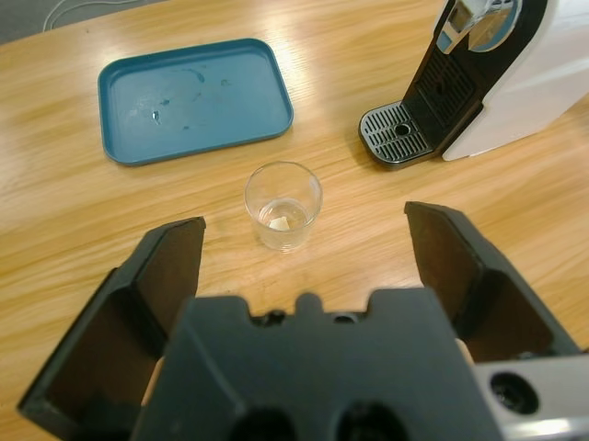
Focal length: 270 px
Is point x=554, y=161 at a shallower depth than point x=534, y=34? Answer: no
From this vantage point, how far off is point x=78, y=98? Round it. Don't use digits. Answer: thirty-six centimetres
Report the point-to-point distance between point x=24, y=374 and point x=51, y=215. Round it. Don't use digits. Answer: seventeen centimetres
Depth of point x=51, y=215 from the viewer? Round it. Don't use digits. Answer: thirty-one centimetres
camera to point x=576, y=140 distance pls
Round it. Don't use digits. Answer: thirty-nine centimetres
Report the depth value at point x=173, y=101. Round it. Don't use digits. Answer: thirty-seven centimetres
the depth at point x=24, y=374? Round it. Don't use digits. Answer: twenty-six centimetres
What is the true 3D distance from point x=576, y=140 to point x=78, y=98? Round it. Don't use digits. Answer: seventy-one centimetres
